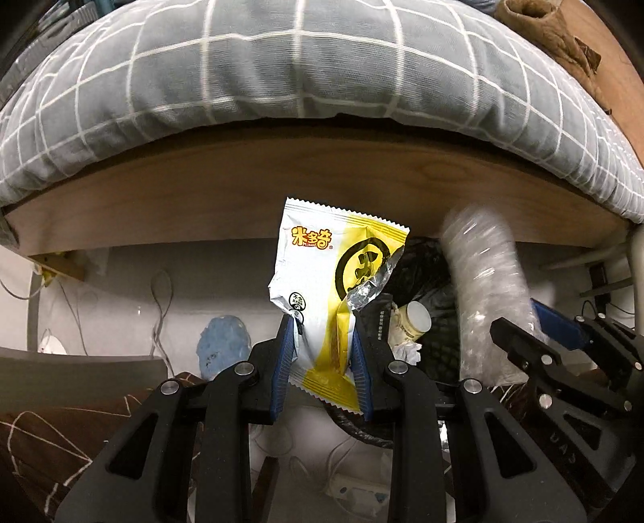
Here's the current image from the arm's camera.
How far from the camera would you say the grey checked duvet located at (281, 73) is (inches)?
Roughly 3.5 inches.
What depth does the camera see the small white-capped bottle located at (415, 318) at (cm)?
Looks like 42.0 centimetres.
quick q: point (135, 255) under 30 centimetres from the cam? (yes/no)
No
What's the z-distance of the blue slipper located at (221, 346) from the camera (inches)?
Estimated at 17.5 inches.
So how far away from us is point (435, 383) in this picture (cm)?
Maybe 6.8 centimetres.
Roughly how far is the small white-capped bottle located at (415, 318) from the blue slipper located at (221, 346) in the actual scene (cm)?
Somewhere around 37.4 centimetres.
